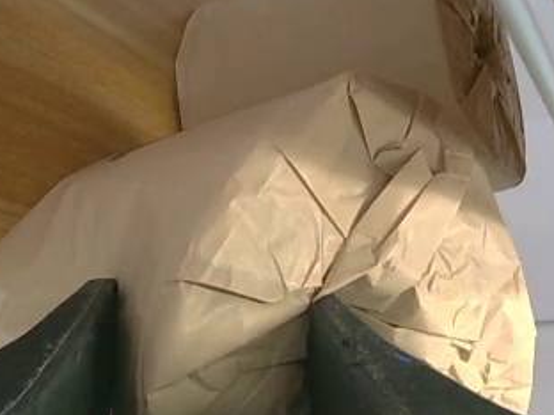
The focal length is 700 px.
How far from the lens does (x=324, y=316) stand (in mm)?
124

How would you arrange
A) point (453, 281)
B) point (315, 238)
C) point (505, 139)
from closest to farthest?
point (315, 238) → point (453, 281) → point (505, 139)

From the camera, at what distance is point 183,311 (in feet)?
0.40

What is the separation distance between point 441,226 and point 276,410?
0.191 feet

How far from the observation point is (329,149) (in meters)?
0.15

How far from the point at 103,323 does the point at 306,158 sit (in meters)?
0.05

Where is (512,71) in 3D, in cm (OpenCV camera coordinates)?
(9.4, -5.5, 29.0)

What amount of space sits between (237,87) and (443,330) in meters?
0.14

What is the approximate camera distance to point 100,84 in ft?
0.80

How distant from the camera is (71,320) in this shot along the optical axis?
0.12m

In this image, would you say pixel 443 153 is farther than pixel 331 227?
Yes

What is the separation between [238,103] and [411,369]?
0.18m

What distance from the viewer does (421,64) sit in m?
0.23

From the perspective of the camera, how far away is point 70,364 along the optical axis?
0.10 m

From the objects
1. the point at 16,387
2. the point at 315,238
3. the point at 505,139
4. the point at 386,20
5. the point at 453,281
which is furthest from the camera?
the point at 505,139

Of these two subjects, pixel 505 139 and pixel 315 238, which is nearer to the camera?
pixel 315 238

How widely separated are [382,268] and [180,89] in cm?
15.8

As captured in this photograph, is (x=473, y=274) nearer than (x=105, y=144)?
Yes

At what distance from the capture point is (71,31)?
23.6cm

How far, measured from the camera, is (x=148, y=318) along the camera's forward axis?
0.12 m

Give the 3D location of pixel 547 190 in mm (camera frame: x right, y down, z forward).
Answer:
(297, -18, 794)

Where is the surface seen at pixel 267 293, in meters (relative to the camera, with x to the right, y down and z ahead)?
(-0.002, 0.016, 0.129)

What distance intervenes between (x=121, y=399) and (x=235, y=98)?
15.8 cm
